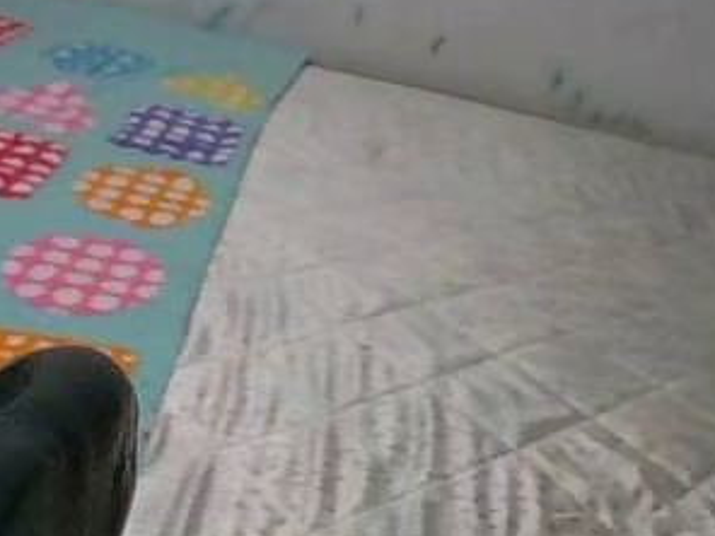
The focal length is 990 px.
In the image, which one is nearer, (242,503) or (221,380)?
(242,503)

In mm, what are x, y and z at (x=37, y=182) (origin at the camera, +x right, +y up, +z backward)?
(-298, 78, -937)

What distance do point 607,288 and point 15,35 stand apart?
31.02 inches

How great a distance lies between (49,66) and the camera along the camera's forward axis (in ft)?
3.919

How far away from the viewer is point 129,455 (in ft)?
0.332

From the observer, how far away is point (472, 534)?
0.614m

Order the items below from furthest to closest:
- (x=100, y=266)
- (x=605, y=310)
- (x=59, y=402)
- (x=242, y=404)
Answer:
(x=605, y=310) > (x=100, y=266) > (x=242, y=404) > (x=59, y=402)

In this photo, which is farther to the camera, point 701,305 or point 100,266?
point 701,305

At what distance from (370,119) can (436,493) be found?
0.734m

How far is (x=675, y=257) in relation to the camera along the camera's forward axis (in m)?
1.097

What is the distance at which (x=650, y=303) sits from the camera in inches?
38.30

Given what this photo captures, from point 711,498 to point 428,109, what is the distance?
805 mm

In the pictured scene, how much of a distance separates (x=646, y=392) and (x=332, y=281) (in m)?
0.289

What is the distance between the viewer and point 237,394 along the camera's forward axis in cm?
70.3

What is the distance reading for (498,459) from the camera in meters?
0.689

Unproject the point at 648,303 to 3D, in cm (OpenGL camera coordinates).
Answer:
(29.2, -3.6, -97.2)

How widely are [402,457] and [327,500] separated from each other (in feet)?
0.249

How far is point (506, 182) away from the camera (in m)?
1.199

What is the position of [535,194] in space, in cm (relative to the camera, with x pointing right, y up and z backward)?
(21.3, 8.6, -117.7)

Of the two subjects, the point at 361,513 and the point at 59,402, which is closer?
the point at 59,402

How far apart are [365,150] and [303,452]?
0.599 meters

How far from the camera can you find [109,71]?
48.23 inches

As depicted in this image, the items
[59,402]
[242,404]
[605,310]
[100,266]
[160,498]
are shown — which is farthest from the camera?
[605,310]
